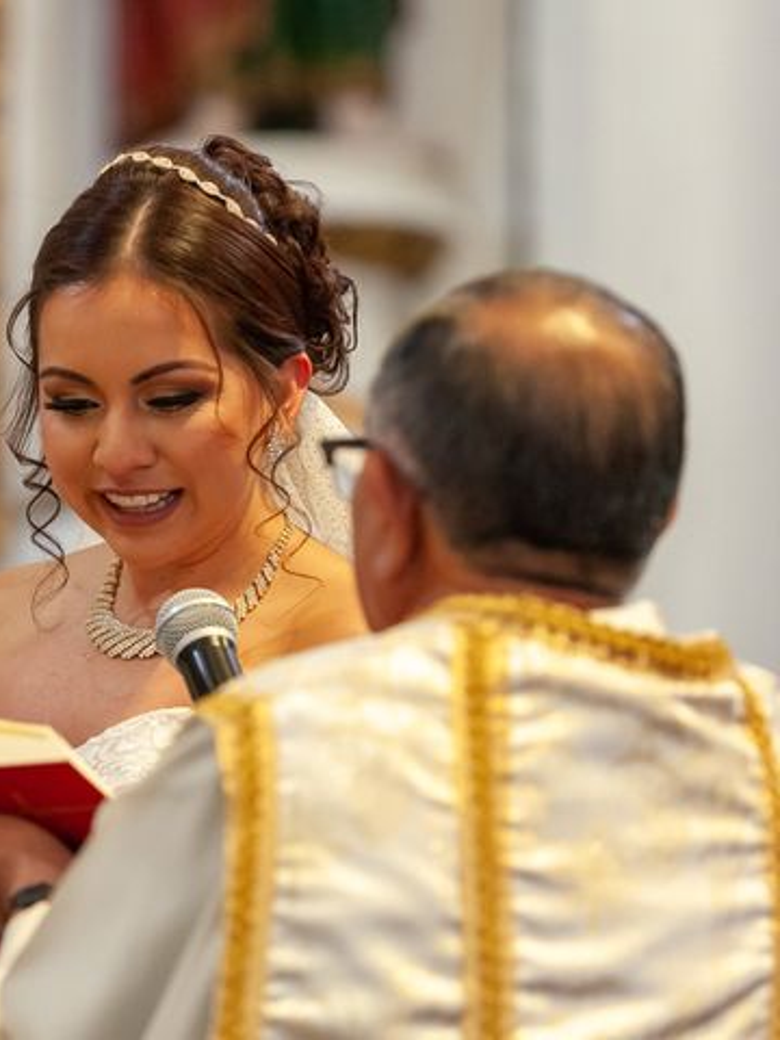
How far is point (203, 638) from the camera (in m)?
4.91
